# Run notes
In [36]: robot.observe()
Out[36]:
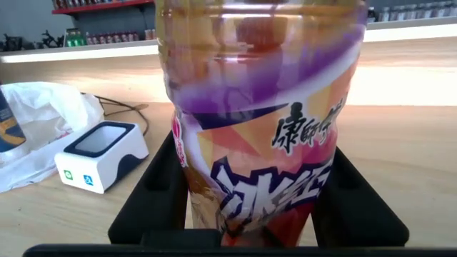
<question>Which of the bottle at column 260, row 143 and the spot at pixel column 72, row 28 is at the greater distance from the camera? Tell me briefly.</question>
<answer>Farther: the spot at pixel column 72, row 28</answer>
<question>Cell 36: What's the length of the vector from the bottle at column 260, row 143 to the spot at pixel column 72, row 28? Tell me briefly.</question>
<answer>Looks like 244cm.</answer>
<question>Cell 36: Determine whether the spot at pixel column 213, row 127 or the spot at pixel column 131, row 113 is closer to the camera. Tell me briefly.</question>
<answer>I'd say the spot at pixel column 213, row 127.</answer>
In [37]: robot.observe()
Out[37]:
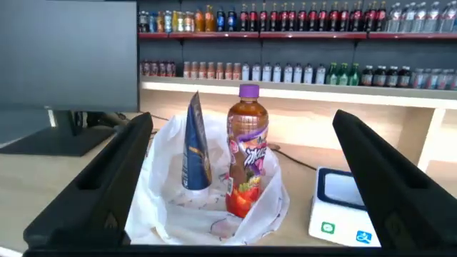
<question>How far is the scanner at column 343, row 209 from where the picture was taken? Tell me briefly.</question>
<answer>Somewhere near 33cm.</answer>
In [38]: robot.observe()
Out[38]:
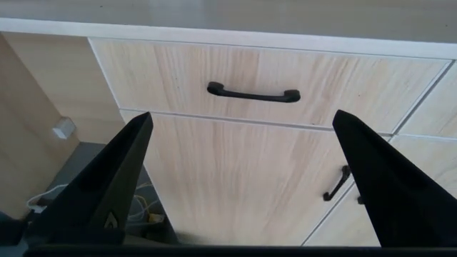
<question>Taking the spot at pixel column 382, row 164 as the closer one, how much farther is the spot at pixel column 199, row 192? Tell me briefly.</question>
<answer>The spot at pixel column 199, row 192 is 53cm farther back.</answer>
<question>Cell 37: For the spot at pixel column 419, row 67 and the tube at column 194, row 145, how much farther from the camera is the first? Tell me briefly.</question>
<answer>127cm farther.</answer>
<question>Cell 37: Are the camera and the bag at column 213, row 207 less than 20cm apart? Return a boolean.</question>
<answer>False</answer>
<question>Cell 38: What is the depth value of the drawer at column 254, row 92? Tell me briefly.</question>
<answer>Depth: 36cm.</answer>
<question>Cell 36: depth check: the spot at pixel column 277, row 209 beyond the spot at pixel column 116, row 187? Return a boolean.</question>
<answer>False</answer>
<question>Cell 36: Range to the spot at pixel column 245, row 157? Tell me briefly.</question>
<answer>Looks like 7cm.</answer>
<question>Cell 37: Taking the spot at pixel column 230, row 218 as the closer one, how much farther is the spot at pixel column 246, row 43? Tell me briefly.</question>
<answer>Close to 157cm.</answer>
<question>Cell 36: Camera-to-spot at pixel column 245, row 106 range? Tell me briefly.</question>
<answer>Close to 6cm.</answer>
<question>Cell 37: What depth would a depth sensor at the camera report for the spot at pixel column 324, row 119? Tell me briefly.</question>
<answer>It's 64cm away.</answer>
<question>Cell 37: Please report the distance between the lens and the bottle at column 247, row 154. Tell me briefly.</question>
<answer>Roughly 34cm from the viewpoint.</answer>
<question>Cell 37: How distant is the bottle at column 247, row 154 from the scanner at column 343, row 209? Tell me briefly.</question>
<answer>I get 15cm.</answer>
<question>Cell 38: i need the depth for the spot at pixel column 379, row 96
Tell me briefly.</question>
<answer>The spot at pixel column 379, row 96 sits about 35cm away.</answer>
